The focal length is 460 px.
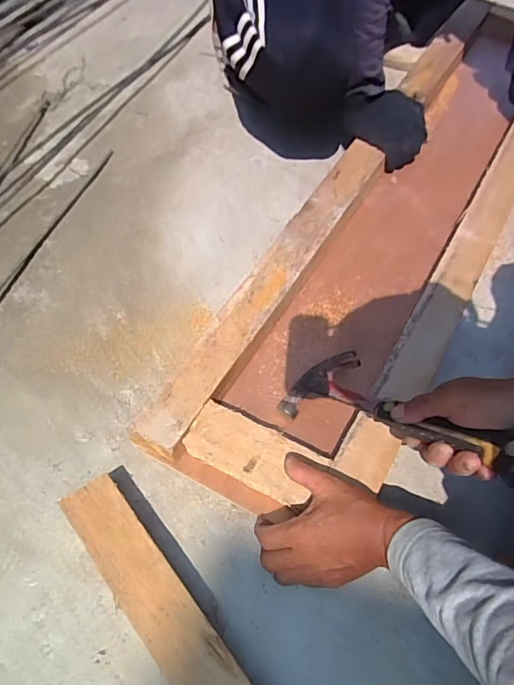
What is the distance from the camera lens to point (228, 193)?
2.671 ft

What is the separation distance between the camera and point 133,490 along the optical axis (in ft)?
1.61

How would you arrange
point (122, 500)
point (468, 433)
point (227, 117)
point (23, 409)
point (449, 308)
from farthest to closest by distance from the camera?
point (227, 117) > point (449, 308) > point (23, 409) > point (122, 500) > point (468, 433)

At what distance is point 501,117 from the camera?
37.29 inches

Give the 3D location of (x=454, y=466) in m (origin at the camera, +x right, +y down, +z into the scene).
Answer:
(0.164, 0.106, 0.368)

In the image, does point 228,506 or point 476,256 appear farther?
point 476,256

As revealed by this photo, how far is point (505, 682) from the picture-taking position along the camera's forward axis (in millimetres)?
246

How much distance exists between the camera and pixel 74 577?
1.406 feet

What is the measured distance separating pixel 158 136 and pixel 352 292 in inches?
19.29

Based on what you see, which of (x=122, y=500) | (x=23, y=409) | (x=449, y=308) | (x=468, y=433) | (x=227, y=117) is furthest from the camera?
(x=227, y=117)

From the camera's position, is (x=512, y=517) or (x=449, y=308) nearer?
(x=512, y=517)

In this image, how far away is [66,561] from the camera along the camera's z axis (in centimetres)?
43.9

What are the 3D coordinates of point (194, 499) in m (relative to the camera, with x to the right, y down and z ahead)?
(-0.069, 0.179, 0.489)

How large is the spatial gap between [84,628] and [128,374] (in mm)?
308

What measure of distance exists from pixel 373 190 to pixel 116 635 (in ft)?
2.37

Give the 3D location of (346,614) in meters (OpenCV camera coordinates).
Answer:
(0.090, 0.274, 0.415)

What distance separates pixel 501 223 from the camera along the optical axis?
2.347 ft

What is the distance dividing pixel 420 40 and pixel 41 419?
99.5cm

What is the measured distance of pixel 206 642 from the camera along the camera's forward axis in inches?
14.34

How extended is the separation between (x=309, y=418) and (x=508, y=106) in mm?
763

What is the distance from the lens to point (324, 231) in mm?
695

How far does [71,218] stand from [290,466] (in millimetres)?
563

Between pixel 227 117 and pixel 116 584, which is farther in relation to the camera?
pixel 227 117
